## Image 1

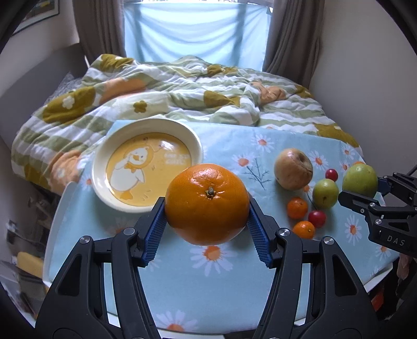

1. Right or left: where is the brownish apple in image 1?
Right
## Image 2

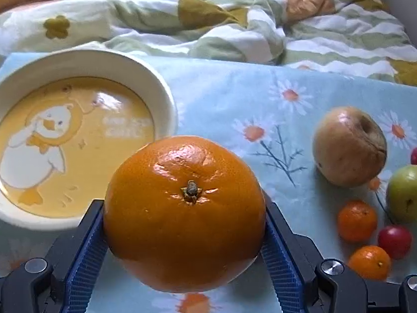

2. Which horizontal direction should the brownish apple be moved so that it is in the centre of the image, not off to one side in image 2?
Left
